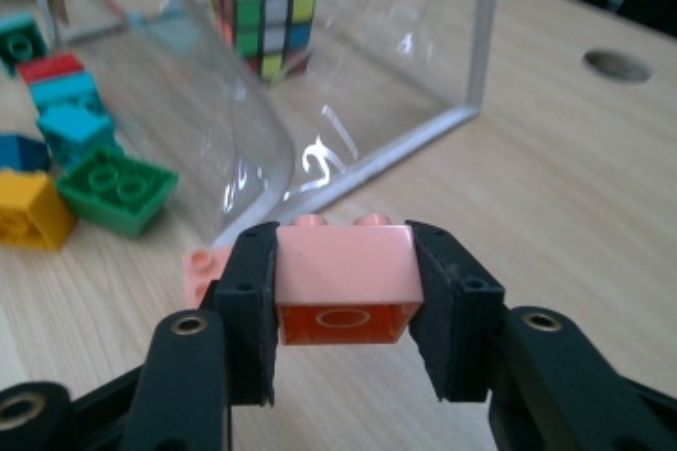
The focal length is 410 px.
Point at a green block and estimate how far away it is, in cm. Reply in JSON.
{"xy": [115, 188], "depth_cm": 19.1}
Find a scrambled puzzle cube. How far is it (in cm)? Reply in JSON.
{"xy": [266, 25], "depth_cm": 25.5}
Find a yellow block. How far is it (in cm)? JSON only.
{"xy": [10, 200], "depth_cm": 17.0}
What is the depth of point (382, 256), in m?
0.091
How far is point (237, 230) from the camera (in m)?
0.186
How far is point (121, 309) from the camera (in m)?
0.175
